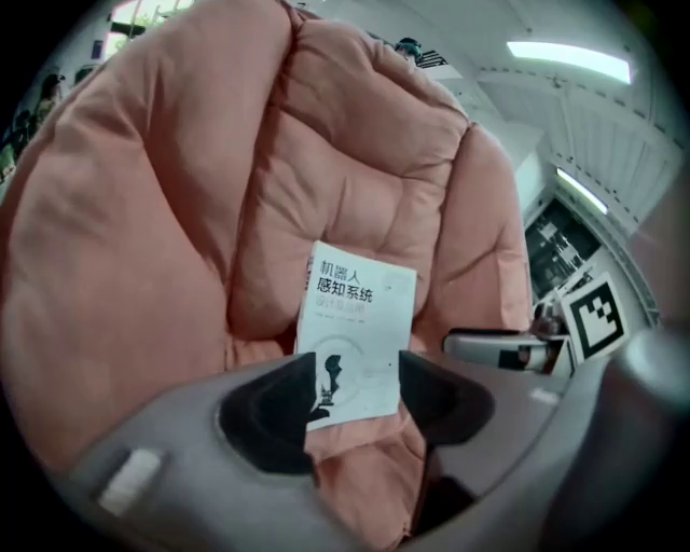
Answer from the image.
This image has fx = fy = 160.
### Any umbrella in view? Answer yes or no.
no

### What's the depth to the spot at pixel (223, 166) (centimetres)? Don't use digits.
eleven centimetres

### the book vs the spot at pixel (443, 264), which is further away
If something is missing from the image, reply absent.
the spot at pixel (443, 264)

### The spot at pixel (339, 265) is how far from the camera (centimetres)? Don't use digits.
twenty-four centimetres

